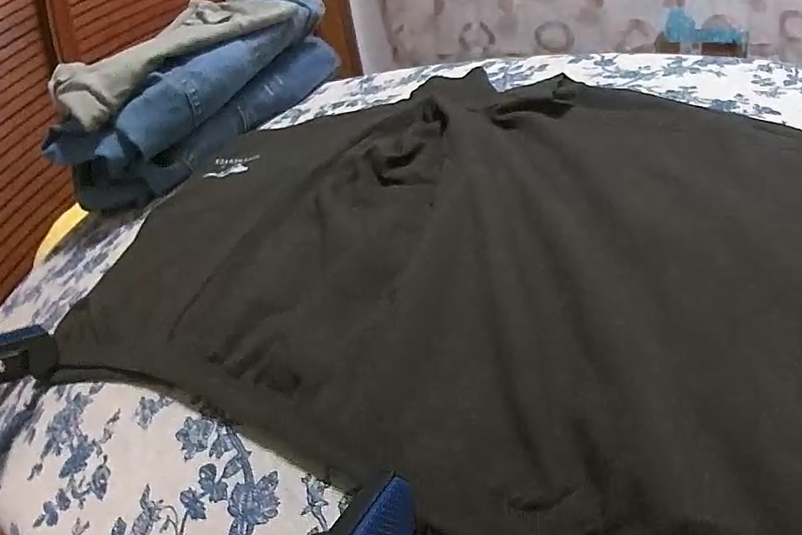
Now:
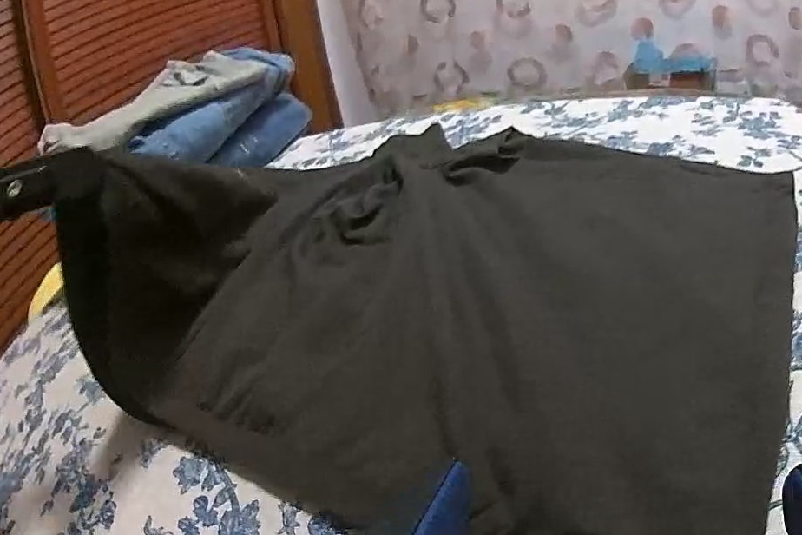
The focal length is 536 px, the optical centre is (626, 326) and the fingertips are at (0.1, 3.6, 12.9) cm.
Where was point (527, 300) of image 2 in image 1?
[599, 251]
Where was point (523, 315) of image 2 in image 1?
[597, 268]
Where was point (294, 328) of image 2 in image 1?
[325, 277]
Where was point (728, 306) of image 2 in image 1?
out of view
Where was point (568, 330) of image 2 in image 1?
[648, 288]
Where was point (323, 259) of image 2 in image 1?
[357, 201]
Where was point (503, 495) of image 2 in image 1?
[589, 478]
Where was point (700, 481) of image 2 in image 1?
out of view
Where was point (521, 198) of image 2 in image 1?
[579, 146]
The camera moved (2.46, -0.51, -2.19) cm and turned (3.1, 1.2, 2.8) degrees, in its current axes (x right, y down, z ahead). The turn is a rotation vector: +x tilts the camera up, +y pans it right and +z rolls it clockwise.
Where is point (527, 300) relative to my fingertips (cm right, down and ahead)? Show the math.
In image 1: (599, 251)
Lens distortion: small
Without the rotation = (599, 251) rotated by (-3.1, -1.2, -2.8) degrees = (585, 282)
Disparity in x = 585 - 527 = 58 px
Pixels from centre = 585 - 626 = -41 px
Depth = (focal length × move right - pixels from centre × move ahead) / disparity = (536 × 2.46 - (-41) × (-2.19)) / 58 = (1318.56 - 89.79) / 58 = 1228.77 / 58 = 21.2 cm
Right of the camera = (x - centre x) × depth / focal length = (527 - 626) × 21.2 / 536 = -3.9 cm
Down from the camera = (y - centre y) × depth / focal length = (300 - 326) × 21.2 / 536 = -1.0 cm
From the fingertips = (right, down, depth) - fingertips = (-3.9, -1.0, 21.2) - (0.1, 3.6, 12.9) = (-4.0, -4.6, 8.3) cm
Is that point where the fingertips would close? no
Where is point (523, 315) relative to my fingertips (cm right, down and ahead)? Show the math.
In image 1: (597, 268)
Lens distortion: small
Without the rotation = (597, 268) rotated by (-3.1, -1.2, -2.8) degrees = (584, 299)
Disparity in x = 584 - 523 = 61 px
Pixels from centre = 584 - 626 = -42 px
Depth = (focal length × move right - pixels from centre × move ahead) / disparity = (536 × 2.46 - (-42) × (-2.19)) / 61 = (1318.56 - 91.98) / 61 = 1226.58 / 61 = 20.1 cm
Right of the camera = (x - centre x) × depth / focal length = (523 - 626) × 20.1 / 536 = -3.9 cm
Down from the camera = (y - centre y) × depth / focal length = (315 - 326) × 20.1 / 536 = -0.4 cm
From the fingertips = (right, down, depth) - fingertips = (-3.9, -0.4, 20.1) - (0.1, 3.6, 12.9) = (-4.0, -4.0, 7.2) cm
Is that point where the fingertips would close? no
